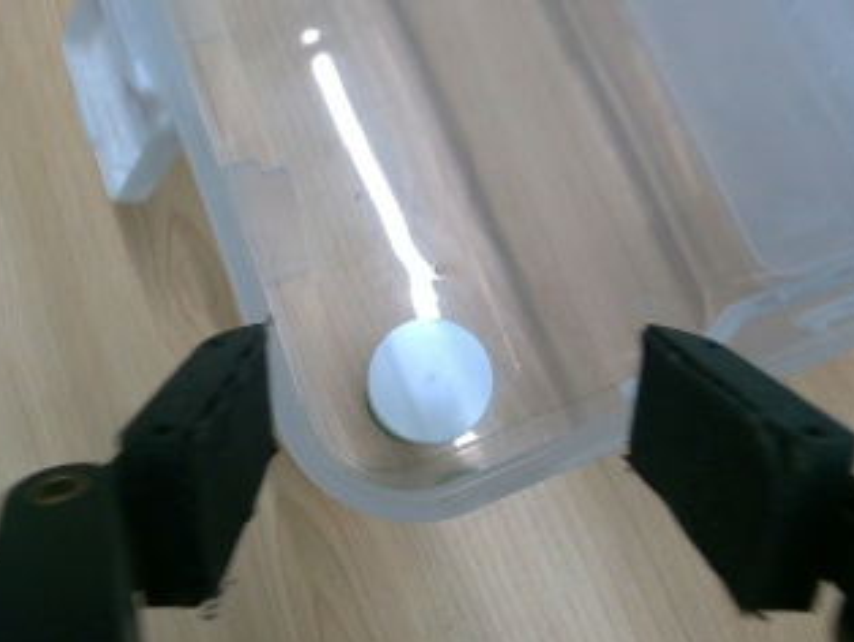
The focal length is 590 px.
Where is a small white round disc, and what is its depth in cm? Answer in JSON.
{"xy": [428, 376], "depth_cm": 18.9}
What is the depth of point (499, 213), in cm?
26.1
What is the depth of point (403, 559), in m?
0.229
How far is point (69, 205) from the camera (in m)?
0.248
